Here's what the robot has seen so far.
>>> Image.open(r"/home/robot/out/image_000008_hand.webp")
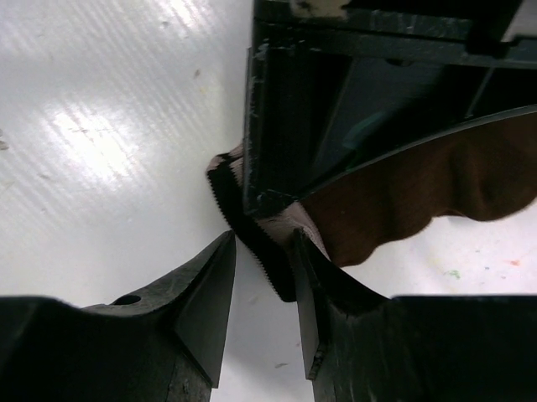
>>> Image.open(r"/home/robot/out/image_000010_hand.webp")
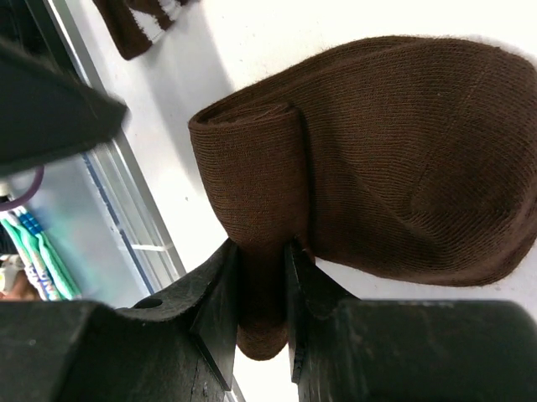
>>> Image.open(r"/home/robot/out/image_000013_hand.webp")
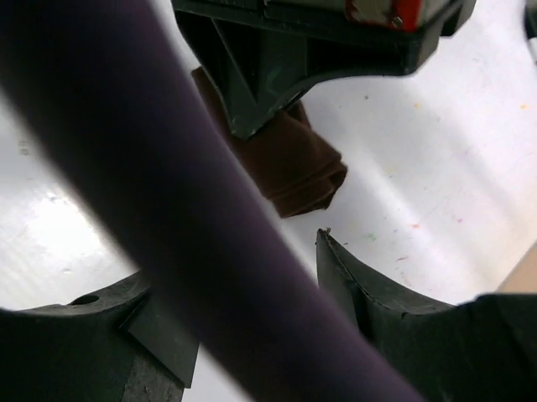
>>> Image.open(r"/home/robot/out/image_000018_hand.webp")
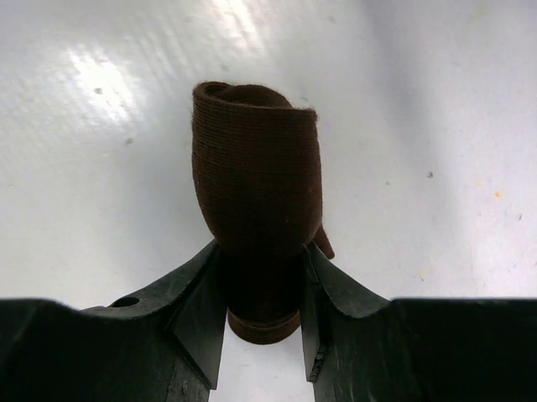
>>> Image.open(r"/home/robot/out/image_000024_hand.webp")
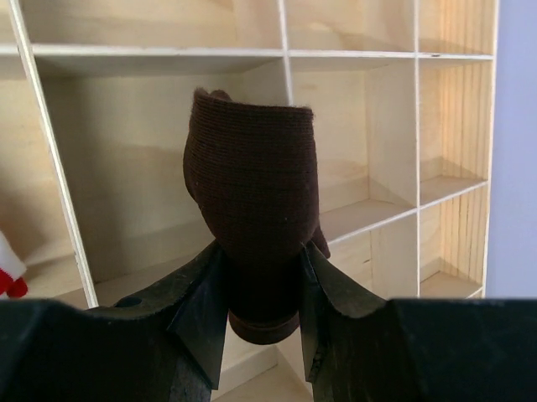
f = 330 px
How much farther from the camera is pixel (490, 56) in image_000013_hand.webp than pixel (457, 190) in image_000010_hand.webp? 185 mm.
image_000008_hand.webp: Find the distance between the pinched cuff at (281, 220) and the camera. 146 mm.
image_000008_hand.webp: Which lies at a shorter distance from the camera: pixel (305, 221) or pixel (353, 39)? Pixel (353, 39).
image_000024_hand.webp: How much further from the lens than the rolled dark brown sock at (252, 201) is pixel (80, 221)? 61 mm.
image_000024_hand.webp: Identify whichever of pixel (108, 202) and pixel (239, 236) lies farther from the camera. Pixel (108, 202).
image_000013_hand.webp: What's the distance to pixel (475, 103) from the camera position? 268 mm.
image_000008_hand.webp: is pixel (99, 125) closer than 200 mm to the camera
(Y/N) Y.
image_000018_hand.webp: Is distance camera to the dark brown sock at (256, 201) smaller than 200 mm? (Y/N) Y.
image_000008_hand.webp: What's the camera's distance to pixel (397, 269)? 176 mm.
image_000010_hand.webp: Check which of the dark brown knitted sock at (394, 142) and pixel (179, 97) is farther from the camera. Pixel (179, 97).
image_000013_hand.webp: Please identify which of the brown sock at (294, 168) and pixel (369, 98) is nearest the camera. The brown sock at (294, 168).
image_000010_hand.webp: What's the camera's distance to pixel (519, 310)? 33 mm.
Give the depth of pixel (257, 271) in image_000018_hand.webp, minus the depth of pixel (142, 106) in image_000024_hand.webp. -53 mm.
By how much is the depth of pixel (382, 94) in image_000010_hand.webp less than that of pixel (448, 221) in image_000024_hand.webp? 240 mm.
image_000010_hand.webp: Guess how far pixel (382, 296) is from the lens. 144 mm.
